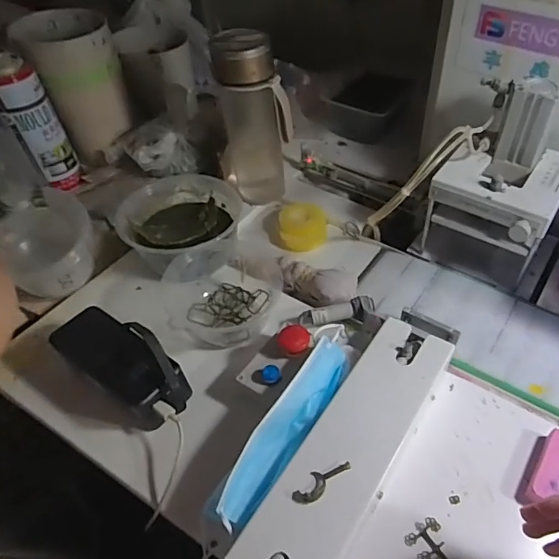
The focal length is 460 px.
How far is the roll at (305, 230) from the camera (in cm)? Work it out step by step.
Endpoints: (277, 228), (327, 228)
Actual size ≈ 6.6 cm
Apparent size = 327 − 277 = 50 px
Distance = focal length × actual size ÷ apparent size = 460 × 6.6 ÷ 50 = 60.7 cm
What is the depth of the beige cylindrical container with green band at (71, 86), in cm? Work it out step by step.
Endpoints: (15, 20), (103, 163)
Actual size ≈ 23.3 cm
Apparent size = √((103 − 15)² + (163 − 20)²) = 168 px
Distance = focal length × actual size ÷ apparent size = 460 × 23.3 ÷ 168 = 63.8 cm
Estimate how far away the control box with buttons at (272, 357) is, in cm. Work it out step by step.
Endpoints: (306, 327), (252, 390)
Actual size ≈ 8.0 cm
Apparent size = √((306 − 252)² + (390 − 327)²) = 83 px
Distance = focal length × actual size ÷ apparent size = 460 × 8.0 ÷ 83 = 44.3 cm
